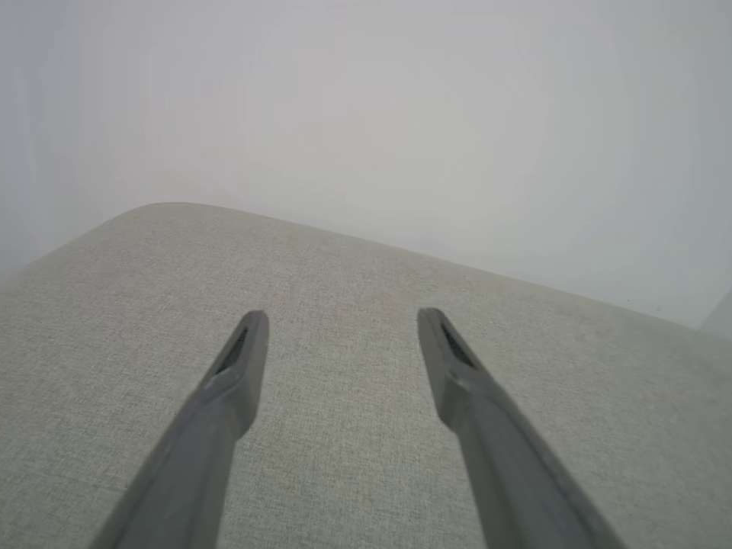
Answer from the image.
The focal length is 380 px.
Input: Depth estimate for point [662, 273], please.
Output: around 72.0 cm
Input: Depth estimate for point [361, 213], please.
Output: around 67.5 cm
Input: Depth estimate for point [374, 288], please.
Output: around 39.1 cm
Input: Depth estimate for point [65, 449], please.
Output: around 19.1 cm
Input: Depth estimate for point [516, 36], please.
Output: around 53.7 cm
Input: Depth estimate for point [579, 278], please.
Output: around 72.9 cm
